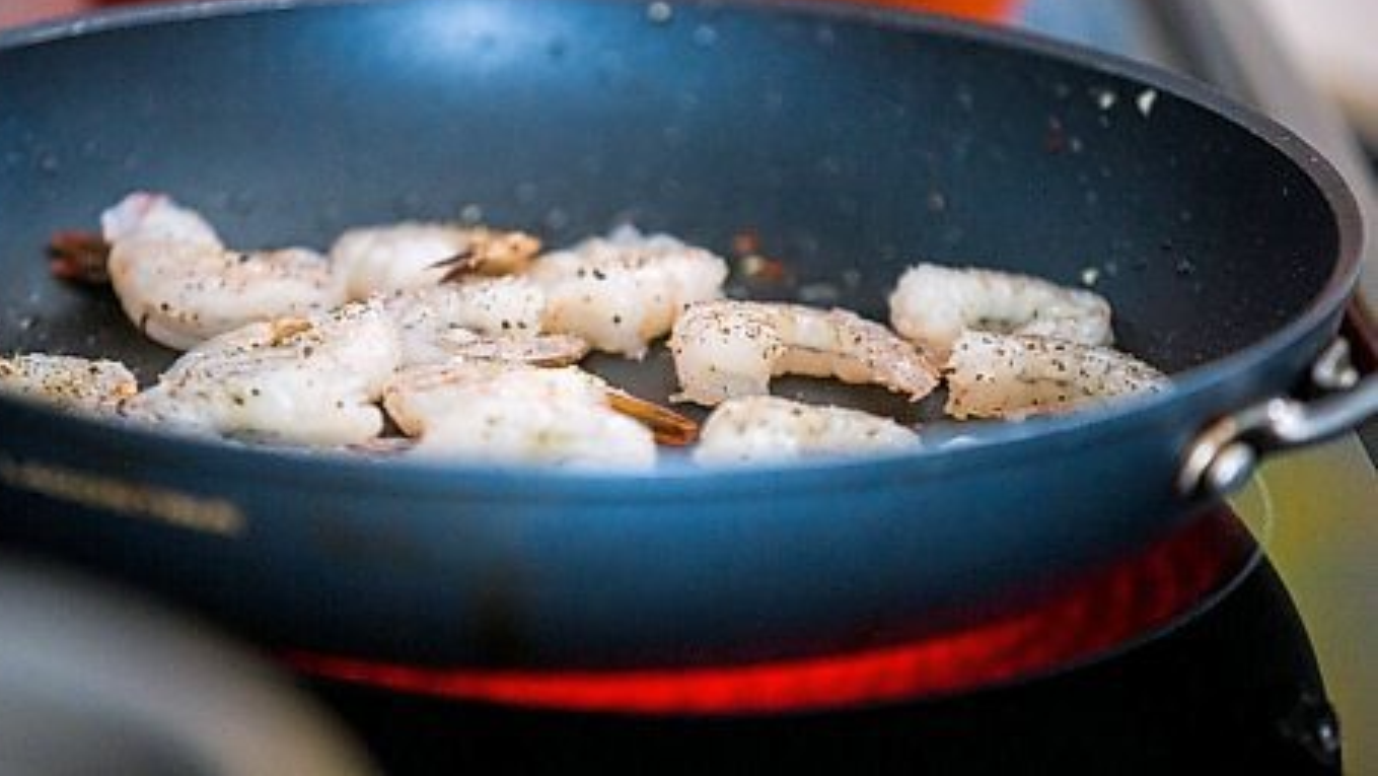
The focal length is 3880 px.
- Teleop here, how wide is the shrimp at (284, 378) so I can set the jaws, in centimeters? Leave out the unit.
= 2.4
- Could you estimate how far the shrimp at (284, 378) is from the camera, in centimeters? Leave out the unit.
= 76.2
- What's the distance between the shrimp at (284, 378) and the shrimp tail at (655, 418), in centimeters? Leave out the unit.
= 7.5
